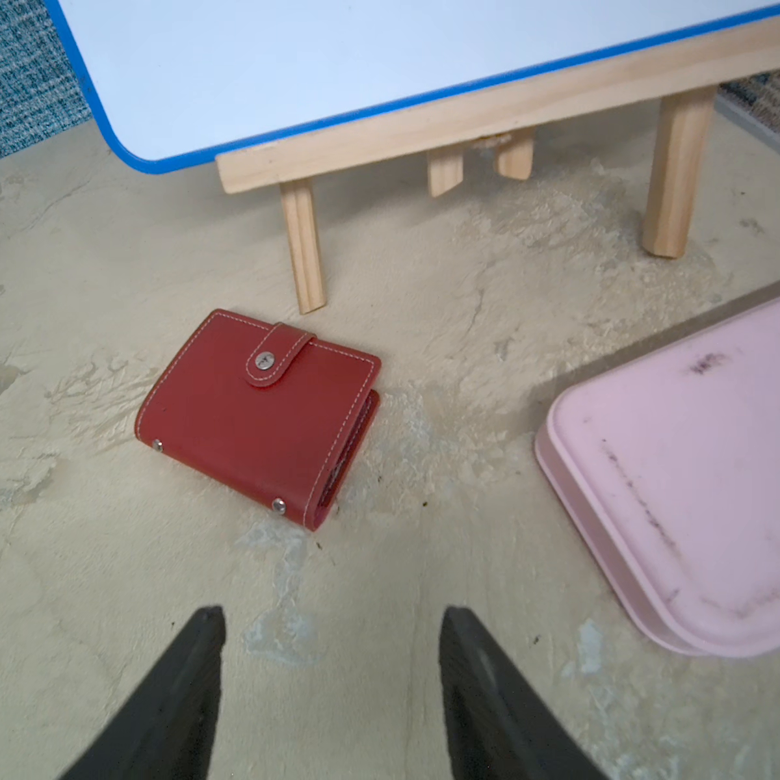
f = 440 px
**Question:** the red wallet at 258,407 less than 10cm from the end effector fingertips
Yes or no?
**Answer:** no

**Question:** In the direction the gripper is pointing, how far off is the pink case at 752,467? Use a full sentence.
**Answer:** The approach depth from the fingertips to the pink case at 752,467 is about 5.6cm.

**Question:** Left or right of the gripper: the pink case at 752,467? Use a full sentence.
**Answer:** To reach the pink case at 752,467, the hand has to go right.

